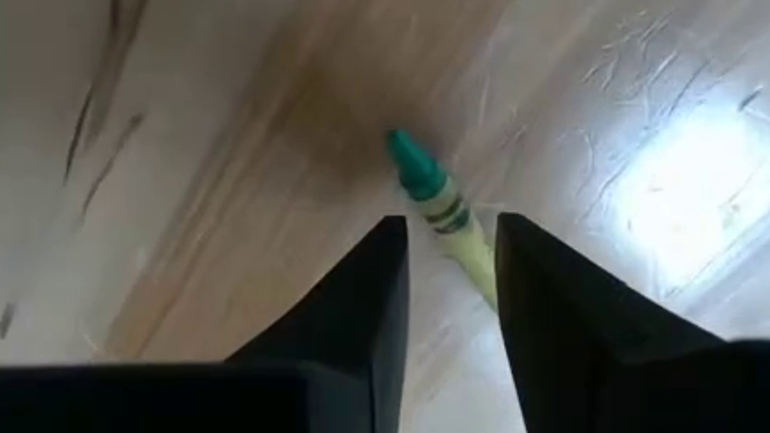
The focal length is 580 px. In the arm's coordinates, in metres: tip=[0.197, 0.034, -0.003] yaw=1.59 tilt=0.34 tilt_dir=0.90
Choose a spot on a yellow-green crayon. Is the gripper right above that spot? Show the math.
Yellow-green crayon: at (433, 202)
Going straight down, the gripper lands at: (441, 217)
Offset right in the image ≈ -0.001 m
Offset up in the image ≈ 0.005 m
Image right, in the arm's axes = (cos(yaw), sin(yaw)) = (cos(1.59), sin(1.59)) = (-0.019, 1.000)
Image up, in the arm's axes = (-sin(yaw), cos(yaw)) = (-1.000, -0.019)
Move = offset right × image right + offset up × image up = -0.001 × (-0.019, 1.000) + 0.005 × (-1.000, -0.019) = (-0.005, -0.001) m
Target = tip + move = (0.197, 0.034) + (-0.005, -0.001) = (0.192, 0.033) m
Distance to move = √((-0.005)² + (-0.001)²) = 0.005 m
Lined up (within 0.02 m)? 0.005 < 0.02, so yes
